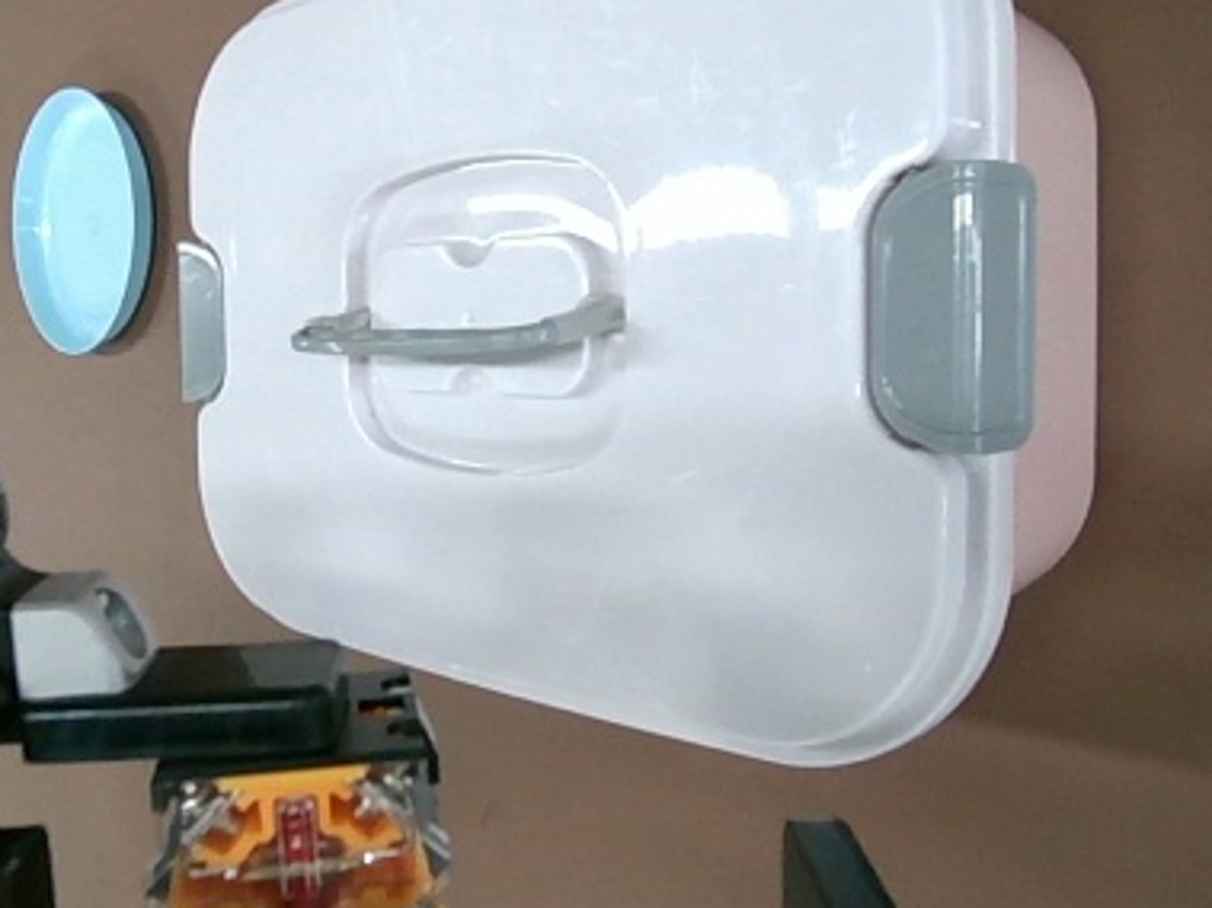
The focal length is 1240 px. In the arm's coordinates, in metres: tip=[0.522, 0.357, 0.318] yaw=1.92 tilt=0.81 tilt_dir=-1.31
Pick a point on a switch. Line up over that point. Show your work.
Switch: pixel (302, 855)
Spot straight below the gripper: (418, 845)
Gap right in the picture ≈ -0.010 m
Gap up in the picture ≈ -0.001 m
Picture right, in the arm's axes = (cos(yaw), sin(yaw)) = (cos(1.92), sin(1.92)) = (-0.342, 0.940)
Picture up, in the arm's axes = (-sin(yaw), cos(yaw)) = (-0.940, -0.342)
Move = gap right * picture right + gap up * picture up = -0.010 * (-0.342, 0.940) + (-0.001) * (-0.940, -0.342) = (0.004, -0.009) m
New position = tip + move = (0.522, 0.357) + (0.004, -0.009) = (0.526, 0.348) m
Distance to move = sqrt(0.004^2 + (-0.009)^2) = 0.010 m
Lined up before moving (within 0.02 m)? 0.010 < 0.02, so yes
